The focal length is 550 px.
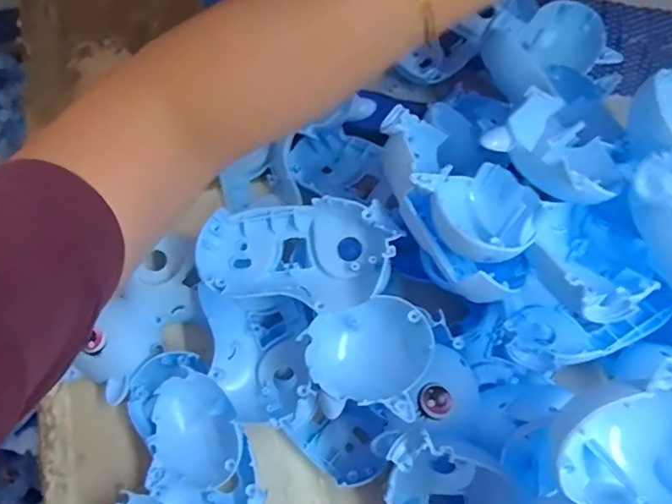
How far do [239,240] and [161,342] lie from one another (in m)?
0.103

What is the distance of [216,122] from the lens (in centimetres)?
26.5

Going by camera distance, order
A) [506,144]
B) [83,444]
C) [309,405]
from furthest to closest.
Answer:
[83,444]
[309,405]
[506,144]

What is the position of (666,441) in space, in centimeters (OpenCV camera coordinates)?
(14.5, 8.3, 25.1)

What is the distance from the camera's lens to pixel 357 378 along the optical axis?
33.3 centimetres

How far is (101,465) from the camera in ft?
1.248

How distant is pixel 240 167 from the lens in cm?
42.3

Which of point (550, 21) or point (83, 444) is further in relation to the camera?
point (550, 21)

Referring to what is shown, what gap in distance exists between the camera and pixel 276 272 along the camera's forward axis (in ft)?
1.174

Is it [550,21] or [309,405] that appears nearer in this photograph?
[309,405]

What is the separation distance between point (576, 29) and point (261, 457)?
1.317 feet

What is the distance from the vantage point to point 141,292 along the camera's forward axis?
0.389 meters

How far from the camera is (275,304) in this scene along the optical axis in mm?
378

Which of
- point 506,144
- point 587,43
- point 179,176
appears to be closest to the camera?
point 179,176

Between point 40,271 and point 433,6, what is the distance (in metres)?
0.215

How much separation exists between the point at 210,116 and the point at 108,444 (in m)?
0.260

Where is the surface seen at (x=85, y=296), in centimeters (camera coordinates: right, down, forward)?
(-10.4, 1.8, 22.1)

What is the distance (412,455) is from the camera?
0.304m

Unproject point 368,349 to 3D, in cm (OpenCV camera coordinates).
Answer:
(1.9, 6.0, 33.7)

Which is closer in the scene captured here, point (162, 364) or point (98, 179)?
point (98, 179)

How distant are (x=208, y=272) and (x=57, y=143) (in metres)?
0.126

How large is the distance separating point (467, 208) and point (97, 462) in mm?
308

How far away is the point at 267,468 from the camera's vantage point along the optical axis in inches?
15.11
